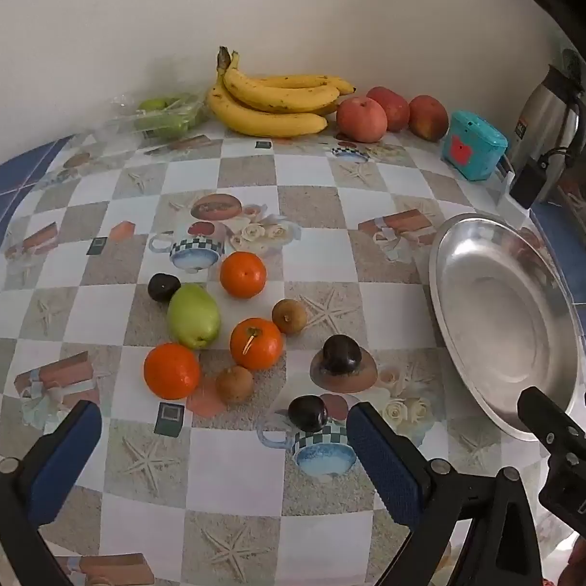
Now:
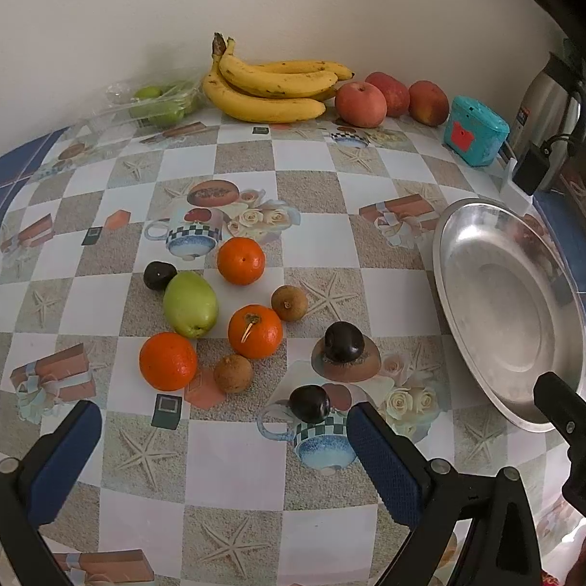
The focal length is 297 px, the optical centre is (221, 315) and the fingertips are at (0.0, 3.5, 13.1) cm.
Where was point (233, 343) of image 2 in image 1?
[235, 354]
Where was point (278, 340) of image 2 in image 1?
[278, 352]
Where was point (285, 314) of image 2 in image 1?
[285, 327]
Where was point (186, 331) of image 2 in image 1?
[189, 342]
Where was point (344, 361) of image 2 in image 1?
[342, 372]
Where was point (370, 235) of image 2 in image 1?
[369, 250]
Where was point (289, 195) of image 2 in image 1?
[290, 210]
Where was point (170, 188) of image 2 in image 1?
[174, 201]
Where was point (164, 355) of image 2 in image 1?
[168, 365]
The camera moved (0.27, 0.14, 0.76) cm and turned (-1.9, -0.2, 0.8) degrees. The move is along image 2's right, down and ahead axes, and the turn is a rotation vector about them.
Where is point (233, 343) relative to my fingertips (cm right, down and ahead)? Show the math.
Match in image 1: (235, 354)
Lens distortion: small
With the camera's turn undone = (235, 354) rotated by (1.9, 0.2, -0.8) degrees = (236, 344)
Parallax in x = 236 − 233 = 3 px, too small to triangulate
Depth by eye ≈ 19.7 cm
Right of the camera = (x − centre x) × depth / focal length = (233 − 221) × 19.7 / 297 = 0.8 cm
Down from the camera = (y − centre y) × depth / focal length = (343 − 315) × 19.7 / 297 = 1.9 cm
Offset = (right, down, depth) − fingertips = (0.8, 1.9, 19.7) − (0.0, 3.5, 13.1) = (0.8, -1.6, 6.6) cm
Between the fingers? no
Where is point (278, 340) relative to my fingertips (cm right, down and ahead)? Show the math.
Match in image 1: (278, 352)
Lens distortion: small
With the camera's turn undone = (278, 352) rotated by (1.9, 0.2, -0.8) degrees = (279, 341)
Parallax in x = 279 − 278 = 1 px, too small to triangulate
Depth by eye ≈ 19.7 cm
Right of the camera = (x − centre x) × depth / focal length = (278 − 221) × 19.7 / 297 = 3.8 cm
Down from the camera = (y − centre y) × depth / focal length = (340 − 315) × 19.7 / 297 = 1.7 cm
Offset = (right, down, depth) − fingertips = (3.8, 1.7, 19.7) − (0.0, 3.5, 13.1) = (3.8, -1.8, 6.6) cm
Between the fingers? no
